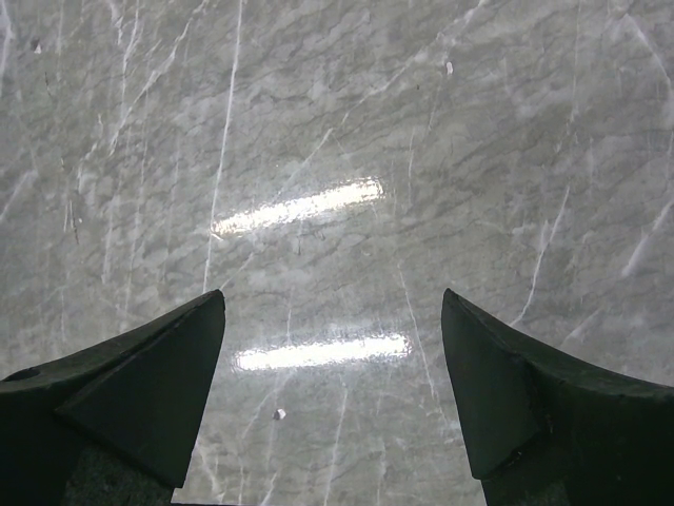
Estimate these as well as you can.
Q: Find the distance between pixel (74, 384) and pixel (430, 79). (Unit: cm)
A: 24.7cm
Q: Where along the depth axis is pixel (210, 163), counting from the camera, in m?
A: 0.314m
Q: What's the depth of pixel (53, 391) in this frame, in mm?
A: 64mm
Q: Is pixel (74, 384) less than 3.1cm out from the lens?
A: nope
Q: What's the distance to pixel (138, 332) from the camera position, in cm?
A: 10.4cm
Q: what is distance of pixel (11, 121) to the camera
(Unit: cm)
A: 38.5cm
